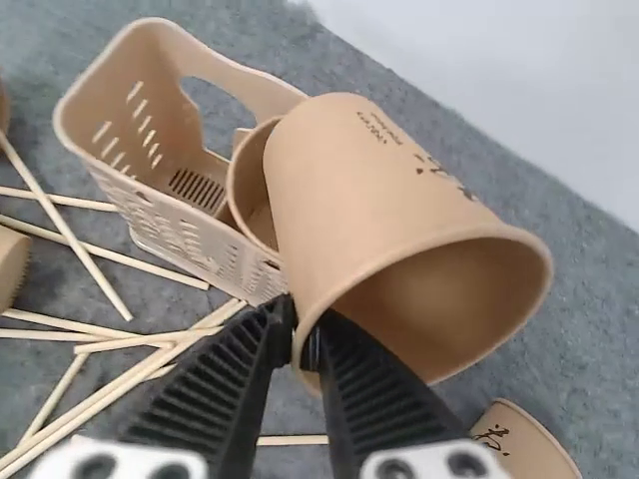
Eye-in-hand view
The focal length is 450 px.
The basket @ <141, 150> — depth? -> Roughly 28.2 centimeters from the viewpoint.
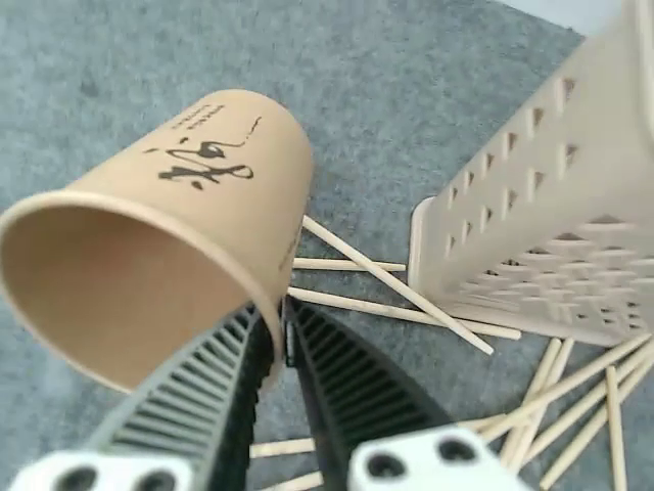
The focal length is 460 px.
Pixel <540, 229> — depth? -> Roughly 16.6 centimeters from the viewpoint.
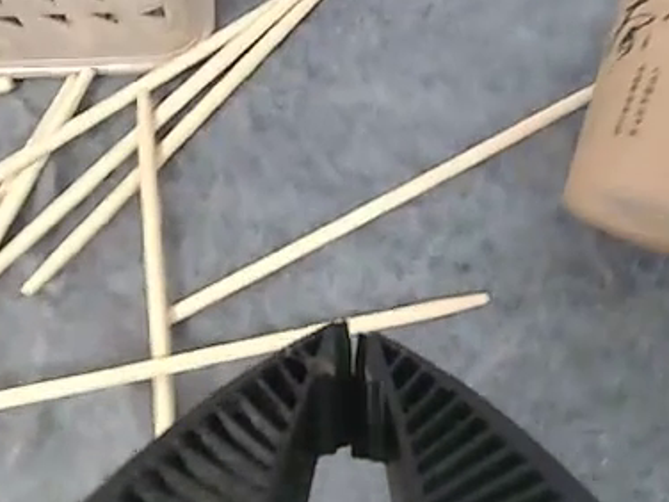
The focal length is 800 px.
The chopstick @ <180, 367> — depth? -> Roughly 27.4 centimeters from the viewpoint.
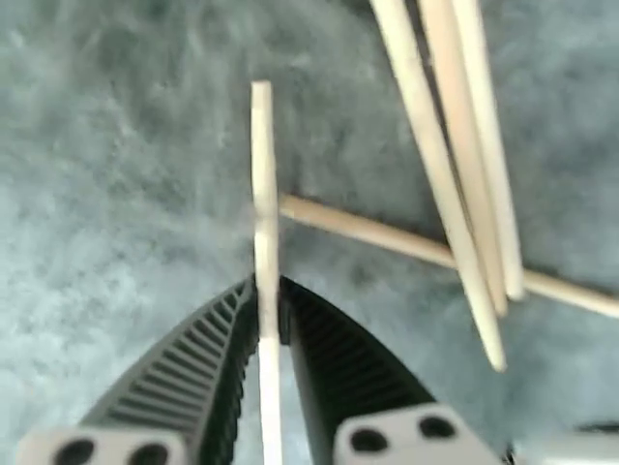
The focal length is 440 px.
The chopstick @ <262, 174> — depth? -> Roughly 12.6 centimeters from the viewpoint.
